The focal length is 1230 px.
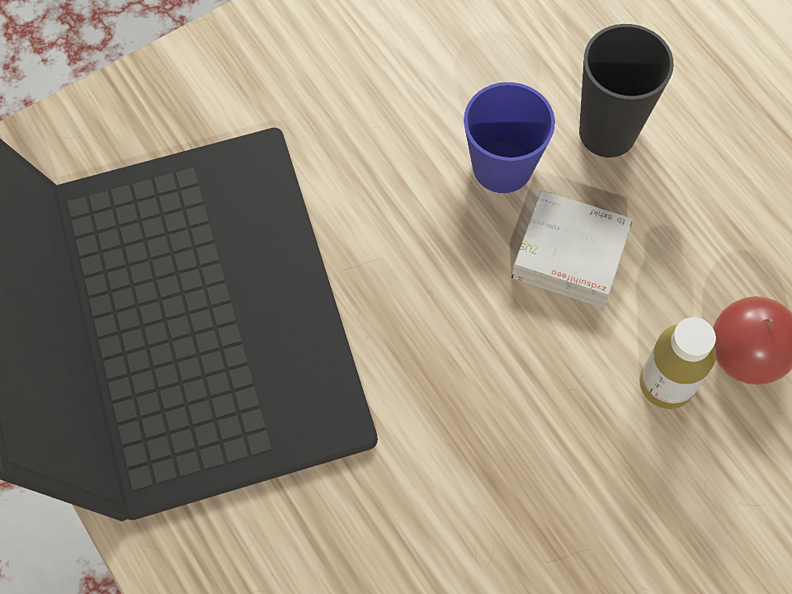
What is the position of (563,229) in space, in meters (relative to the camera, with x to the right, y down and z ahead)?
(0.139, -0.056, 1.015)

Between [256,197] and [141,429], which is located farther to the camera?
[256,197]

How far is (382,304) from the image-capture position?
1.02m

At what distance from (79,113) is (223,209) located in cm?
17.2

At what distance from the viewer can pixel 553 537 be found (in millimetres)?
942

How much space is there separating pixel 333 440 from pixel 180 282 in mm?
188

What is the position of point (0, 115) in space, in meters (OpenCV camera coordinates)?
(-0.623, -0.285, 1.930)

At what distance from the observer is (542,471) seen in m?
0.96

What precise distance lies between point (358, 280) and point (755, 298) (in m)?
0.32

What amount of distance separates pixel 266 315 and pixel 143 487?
0.554 ft

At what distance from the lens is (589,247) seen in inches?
39.71

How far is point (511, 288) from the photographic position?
3.363 ft

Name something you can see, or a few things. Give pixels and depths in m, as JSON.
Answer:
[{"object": "box", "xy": [572, 248], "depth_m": 1.008}]

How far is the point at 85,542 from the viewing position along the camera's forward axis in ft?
5.46

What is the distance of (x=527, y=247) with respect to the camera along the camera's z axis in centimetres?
100.9

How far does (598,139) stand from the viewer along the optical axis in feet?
3.44

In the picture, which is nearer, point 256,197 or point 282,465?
point 282,465

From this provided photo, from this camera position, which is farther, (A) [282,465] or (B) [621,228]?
(B) [621,228]
